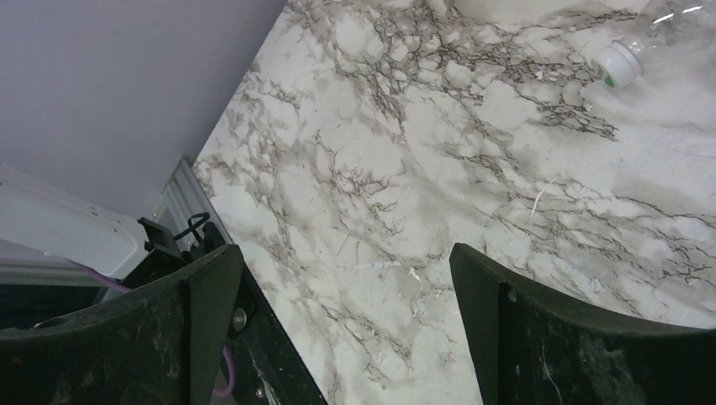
**Question:** How much lateral travel brings the tool tip in line with the bottle seen at x=672, y=29?
**Answer:** right 25.2 centimetres

**Question:** Distance from the jaw tips to the bottle seen at x=672, y=29 along the approach axis?
**Answer:** approximately 20.1 centimetres

